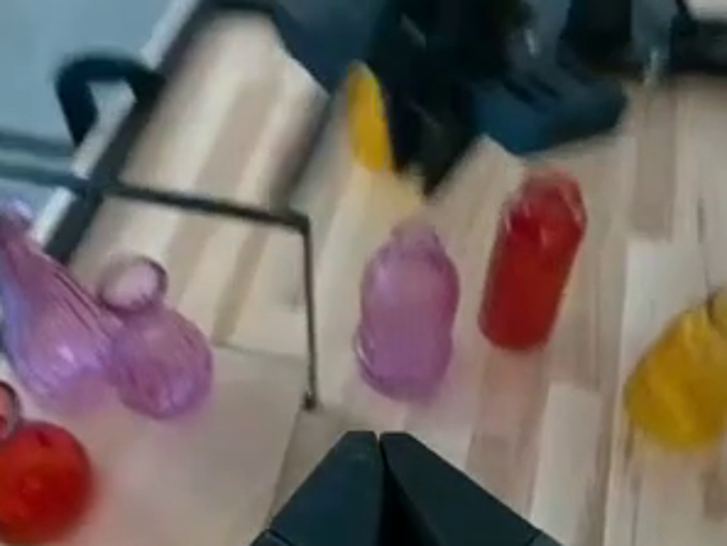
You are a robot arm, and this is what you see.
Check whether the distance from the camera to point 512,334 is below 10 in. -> Nope
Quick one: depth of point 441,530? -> About 2.9 in from the camera.
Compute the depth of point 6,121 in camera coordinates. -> About 77.5 in.
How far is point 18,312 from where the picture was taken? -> It's roughly 16.2 in from the lens.
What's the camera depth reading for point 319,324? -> Point 319,324 sits about 22.3 in away.
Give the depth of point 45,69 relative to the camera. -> Looks like 82.4 in.
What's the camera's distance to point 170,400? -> 17.4 in from the camera.
